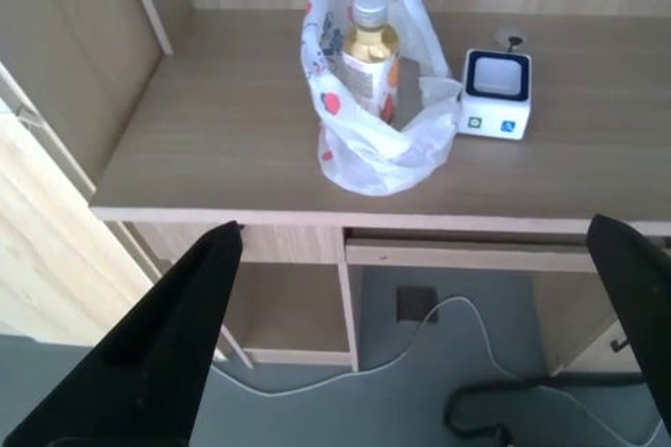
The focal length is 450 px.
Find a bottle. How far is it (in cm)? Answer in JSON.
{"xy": [372, 38], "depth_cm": 51.4}
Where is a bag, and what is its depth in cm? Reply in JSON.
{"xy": [378, 161], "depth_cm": 51.6}
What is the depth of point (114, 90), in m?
0.64
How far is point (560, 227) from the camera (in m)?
0.56
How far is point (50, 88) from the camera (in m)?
0.53
